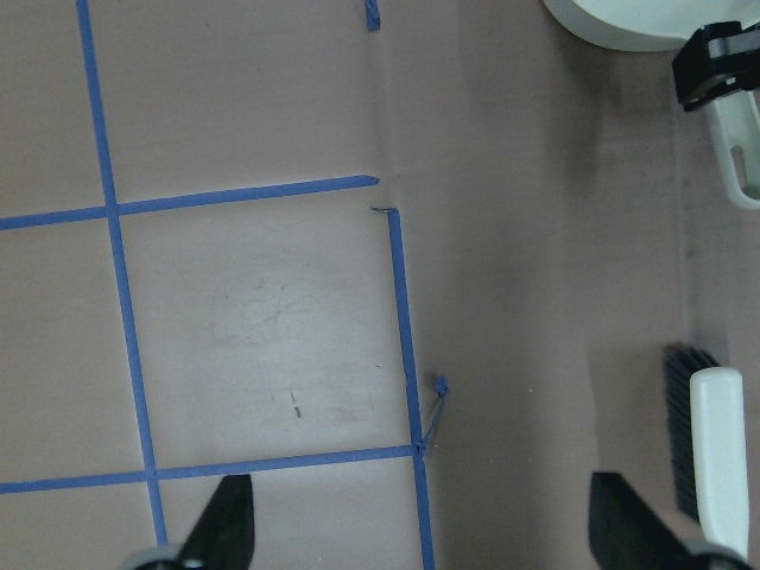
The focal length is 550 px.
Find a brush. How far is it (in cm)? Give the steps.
Position in the image: (705, 400)
Edge pixels: (701, 350), (714, 543)
Apparent span = √((714 - 701)² + (543 - 350)²) = 193 px
Physical span ≈ 15.3 cm
Distance = focal length × physical span / apparent span = 550 × 15.3 / 193 = 43.6 cm
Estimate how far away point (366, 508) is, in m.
0.492
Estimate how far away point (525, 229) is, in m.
0.466
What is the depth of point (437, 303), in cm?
47.4
